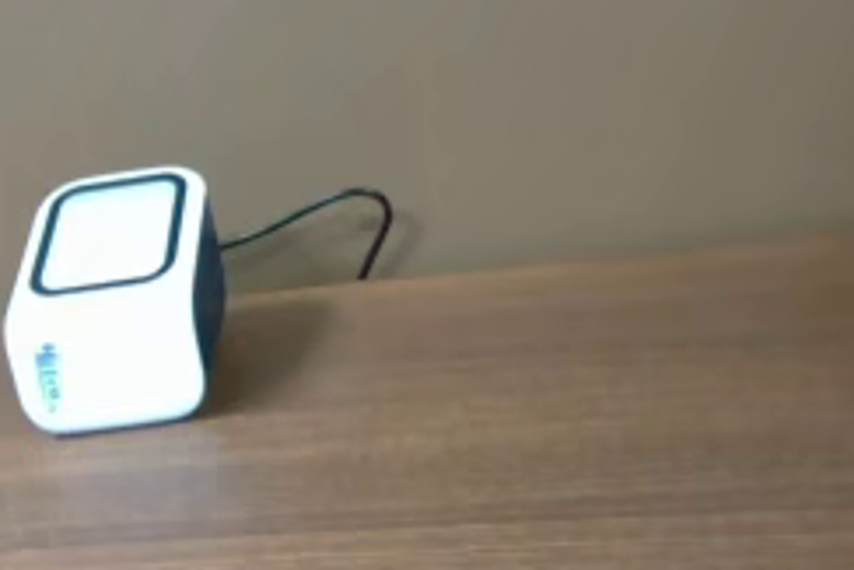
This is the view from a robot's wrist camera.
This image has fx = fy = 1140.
Is the white barcode scanner at (124, 285) narrow enough for the robot's fingers, which open to 13 cm?
Yes.
If we moved the white barcode scanner at (124, 285) instead of the camera, which way sideways would it need to go to be horizontally centred in the photo?
Right.
